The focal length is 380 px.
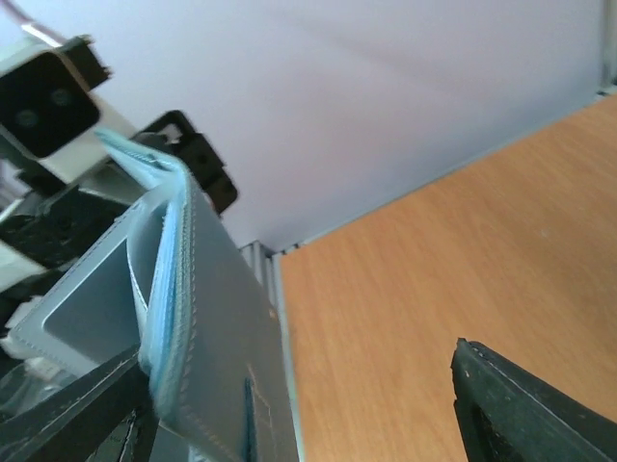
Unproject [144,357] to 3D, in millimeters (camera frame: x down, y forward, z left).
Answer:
(28, 82, 35)

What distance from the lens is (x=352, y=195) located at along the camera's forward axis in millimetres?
752

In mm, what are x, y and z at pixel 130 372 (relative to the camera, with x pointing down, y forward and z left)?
(30, 77, 36)

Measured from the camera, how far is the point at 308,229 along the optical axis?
0.791 meters

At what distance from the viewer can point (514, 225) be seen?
0.534m

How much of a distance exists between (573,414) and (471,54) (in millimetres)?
679

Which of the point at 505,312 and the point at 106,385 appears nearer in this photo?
the point at 106,385

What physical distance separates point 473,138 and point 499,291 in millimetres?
347

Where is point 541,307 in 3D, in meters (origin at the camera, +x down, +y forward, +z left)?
(0.093, 0.441, -0.277)

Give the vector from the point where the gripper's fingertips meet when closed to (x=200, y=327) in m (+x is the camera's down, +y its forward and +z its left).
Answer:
(-0.012, -0.012, 0.024)

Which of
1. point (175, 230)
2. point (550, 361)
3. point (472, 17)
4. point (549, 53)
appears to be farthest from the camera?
point (549, 53)

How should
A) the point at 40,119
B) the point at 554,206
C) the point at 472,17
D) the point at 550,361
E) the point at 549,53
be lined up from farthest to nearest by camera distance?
the point at 549,53 > the point at 472,17 > the point at 554,206 > the point at 550,361 > the point at 40,119

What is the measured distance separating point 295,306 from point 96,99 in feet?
1.596

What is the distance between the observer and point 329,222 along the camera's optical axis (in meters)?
0.786

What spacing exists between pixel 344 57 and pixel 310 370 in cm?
47.4

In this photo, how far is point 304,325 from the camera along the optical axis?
23.27 inches

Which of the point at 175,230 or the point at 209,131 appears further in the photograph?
the point at 209,131

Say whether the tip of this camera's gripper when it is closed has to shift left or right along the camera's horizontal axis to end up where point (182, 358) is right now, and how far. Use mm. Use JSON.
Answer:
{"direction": "left", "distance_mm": 25}

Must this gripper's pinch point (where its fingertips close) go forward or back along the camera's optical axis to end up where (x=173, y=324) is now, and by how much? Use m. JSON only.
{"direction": "back", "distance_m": 0.019}

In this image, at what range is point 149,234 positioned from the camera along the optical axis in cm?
10.6

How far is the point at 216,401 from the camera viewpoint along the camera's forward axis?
0.082 m

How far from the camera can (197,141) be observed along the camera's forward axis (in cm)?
23.4

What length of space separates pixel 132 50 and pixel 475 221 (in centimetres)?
56.4

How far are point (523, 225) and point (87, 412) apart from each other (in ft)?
1.894

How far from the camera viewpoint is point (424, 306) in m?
0.515

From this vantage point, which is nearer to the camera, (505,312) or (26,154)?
(26,154)

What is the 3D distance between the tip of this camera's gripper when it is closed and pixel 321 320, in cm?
49.9
